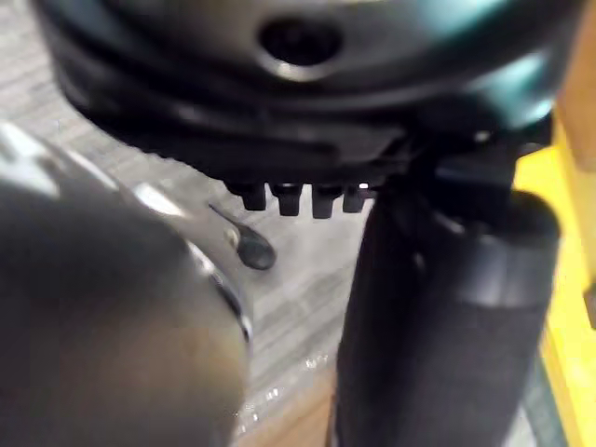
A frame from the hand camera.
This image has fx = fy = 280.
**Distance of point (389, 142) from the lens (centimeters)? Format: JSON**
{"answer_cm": 5.2}

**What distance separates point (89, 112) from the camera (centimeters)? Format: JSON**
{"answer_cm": 5.1}

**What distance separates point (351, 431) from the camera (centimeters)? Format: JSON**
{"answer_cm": 6.8}

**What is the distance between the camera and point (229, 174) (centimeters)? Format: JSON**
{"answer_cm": 6.8}

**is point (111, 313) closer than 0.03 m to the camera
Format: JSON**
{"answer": false}

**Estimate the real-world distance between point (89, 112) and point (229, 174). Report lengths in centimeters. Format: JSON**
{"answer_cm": 2.8}

